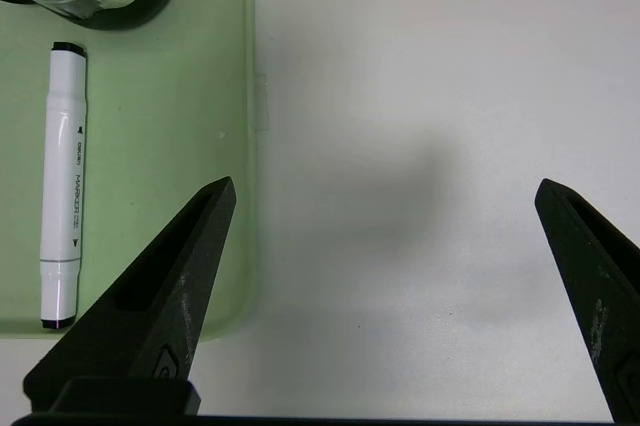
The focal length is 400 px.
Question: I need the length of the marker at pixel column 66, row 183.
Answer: About 15.1cm.

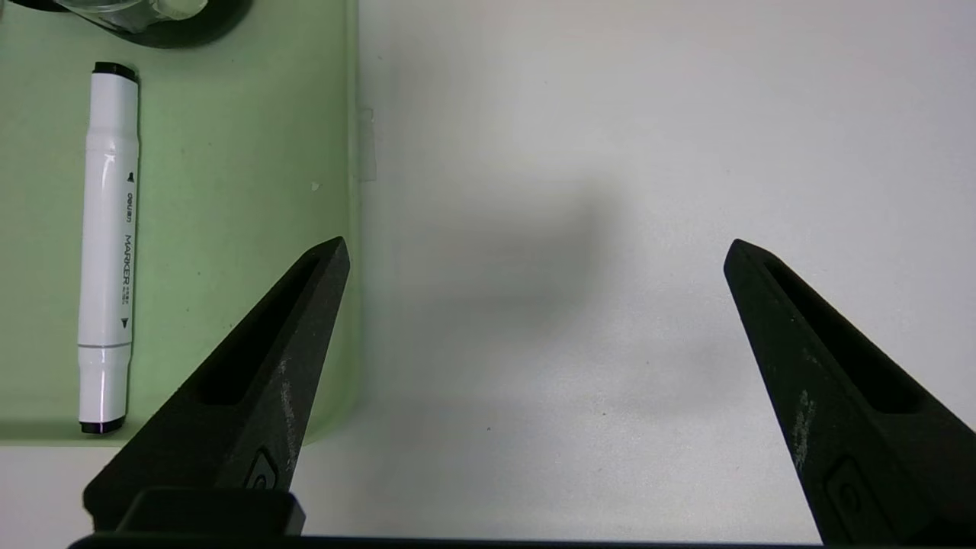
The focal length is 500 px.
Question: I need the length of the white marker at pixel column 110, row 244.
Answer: About 15.1cm.

